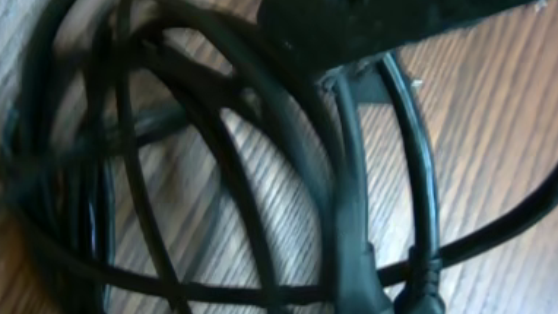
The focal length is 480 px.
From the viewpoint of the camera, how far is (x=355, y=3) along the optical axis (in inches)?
3.17

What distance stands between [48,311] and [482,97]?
0.177 metres

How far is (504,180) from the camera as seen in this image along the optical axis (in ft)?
0.679

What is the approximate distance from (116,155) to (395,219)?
10.6 cm

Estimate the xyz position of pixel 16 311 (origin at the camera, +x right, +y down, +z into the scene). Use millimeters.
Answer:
(-75, 44, 130)

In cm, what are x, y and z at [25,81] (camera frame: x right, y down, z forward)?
(-6.8, -2.0, 12.6)

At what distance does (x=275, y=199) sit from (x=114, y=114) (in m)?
0.059

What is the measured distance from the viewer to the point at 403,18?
78 mm

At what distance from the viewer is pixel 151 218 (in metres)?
0.143

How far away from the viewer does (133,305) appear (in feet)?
0.472

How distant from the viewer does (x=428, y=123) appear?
0.612ft

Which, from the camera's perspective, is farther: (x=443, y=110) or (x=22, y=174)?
(x=443, y=110)

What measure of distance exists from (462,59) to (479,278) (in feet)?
0.307

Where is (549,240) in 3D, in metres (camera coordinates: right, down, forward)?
(0.126, 0.039, 0.224)

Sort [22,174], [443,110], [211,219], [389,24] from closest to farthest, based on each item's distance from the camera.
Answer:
[389,24] → [22,174] → [211,219] → [443,110]

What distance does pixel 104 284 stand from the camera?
0.136 metres

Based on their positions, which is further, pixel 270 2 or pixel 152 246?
pixel 152 246

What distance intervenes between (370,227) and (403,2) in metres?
0.115

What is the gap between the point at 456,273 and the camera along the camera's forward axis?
7.89 inches

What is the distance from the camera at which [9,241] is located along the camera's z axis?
0.418ft

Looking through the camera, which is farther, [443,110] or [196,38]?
[443,110]

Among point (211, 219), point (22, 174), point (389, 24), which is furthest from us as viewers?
point (211, 219)
